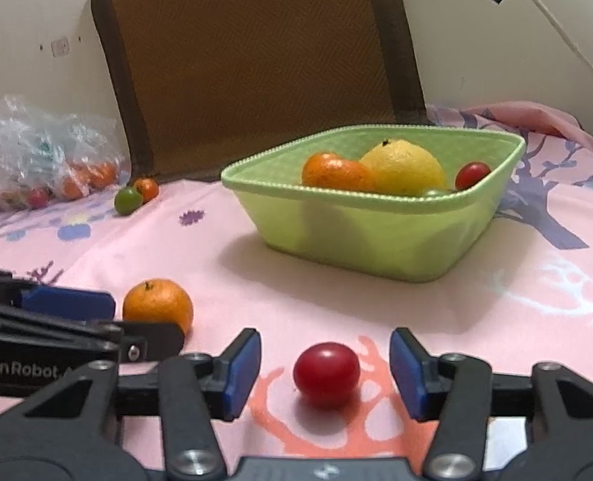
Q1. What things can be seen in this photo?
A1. There is a green basket of fruit, some loose fruit, a clear plastic bag, a brown panel, a patterned pink cloth and black and blue gripper parts.

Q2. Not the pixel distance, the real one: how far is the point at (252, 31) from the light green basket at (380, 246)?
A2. Close to 0.369 m.

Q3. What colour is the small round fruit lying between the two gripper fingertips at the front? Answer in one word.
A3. Red

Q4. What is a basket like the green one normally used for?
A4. It is normally used for holding or carrying things such as fruit.

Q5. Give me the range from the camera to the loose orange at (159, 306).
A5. It's roughly 0.200 m from the lens.

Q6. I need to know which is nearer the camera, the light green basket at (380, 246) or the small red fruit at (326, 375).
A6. The nearer one is the small red fruit.

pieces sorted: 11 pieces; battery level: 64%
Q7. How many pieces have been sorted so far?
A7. 11 pieces

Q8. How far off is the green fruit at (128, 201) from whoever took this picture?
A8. I'd estimate 0.410 m.

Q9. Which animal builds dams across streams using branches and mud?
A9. The beaver

